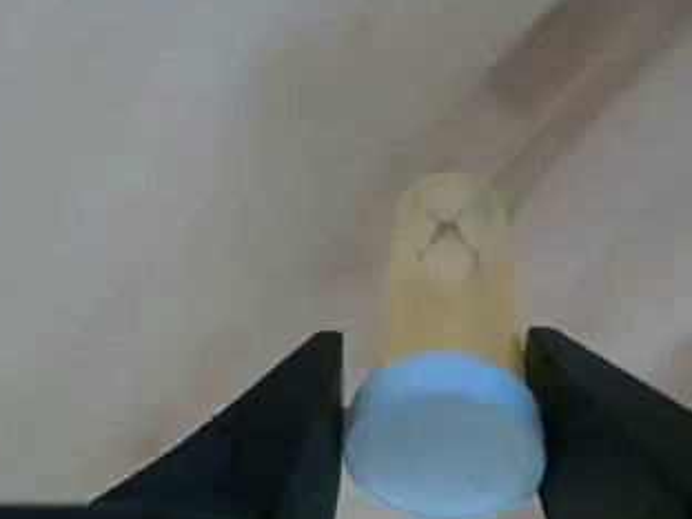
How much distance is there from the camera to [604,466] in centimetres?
7.5

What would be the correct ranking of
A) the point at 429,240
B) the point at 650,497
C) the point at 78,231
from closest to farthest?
the point at 650,497
the point at 429,240
the point at 78,231

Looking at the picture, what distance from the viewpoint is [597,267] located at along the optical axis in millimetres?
226

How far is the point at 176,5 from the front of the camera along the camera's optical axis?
0.159 m

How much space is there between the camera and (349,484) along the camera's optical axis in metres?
0.271

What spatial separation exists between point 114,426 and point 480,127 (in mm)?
134

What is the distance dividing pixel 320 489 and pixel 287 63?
10.7cm

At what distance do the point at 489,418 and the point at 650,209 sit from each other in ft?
0.506

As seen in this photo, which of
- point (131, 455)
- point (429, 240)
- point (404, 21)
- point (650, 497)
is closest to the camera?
point (650, 497)

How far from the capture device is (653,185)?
212 millimetres

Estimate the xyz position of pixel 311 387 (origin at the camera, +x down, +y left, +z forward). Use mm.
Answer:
(15, 4, 85)

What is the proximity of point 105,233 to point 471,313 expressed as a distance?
0.112 m

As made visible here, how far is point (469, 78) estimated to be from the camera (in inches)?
8.01

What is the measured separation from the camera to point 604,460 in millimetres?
75

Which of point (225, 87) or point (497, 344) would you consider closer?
point (497, 344)

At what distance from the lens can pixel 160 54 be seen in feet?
0.539

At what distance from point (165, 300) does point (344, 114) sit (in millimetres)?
68

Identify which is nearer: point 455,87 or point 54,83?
point 54,83

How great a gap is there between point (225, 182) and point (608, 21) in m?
0.113

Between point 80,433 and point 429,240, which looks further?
point 80,433

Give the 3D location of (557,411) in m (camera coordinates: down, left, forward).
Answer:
(0.018, -0.026, 0.087)

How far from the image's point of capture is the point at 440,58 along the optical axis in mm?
202

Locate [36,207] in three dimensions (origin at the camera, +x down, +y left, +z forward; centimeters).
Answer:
(-1.3, 7.7, 18.1)
